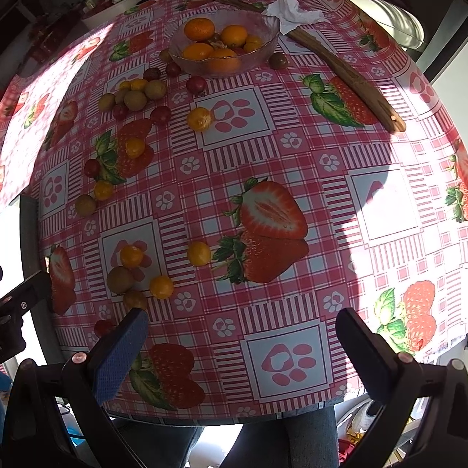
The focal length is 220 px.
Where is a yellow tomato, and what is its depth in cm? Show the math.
Position in the image: (161, 287)
Edge pixels: (161, 275), (161, 299)
Apparent size = 299 − 275 = 24 px
Real size ≈ 2.0 cm
Distance from the camera = focal length × real size ÷ apparent size = 220 × 2.0 ÷ 24 = 18.3 cm
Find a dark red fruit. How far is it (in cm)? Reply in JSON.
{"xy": [93, 165], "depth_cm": 19.2}
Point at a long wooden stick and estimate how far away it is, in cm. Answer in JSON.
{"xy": [372, 97], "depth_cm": 17.3}
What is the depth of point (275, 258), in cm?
18.2
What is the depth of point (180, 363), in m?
0.185
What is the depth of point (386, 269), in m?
0.173
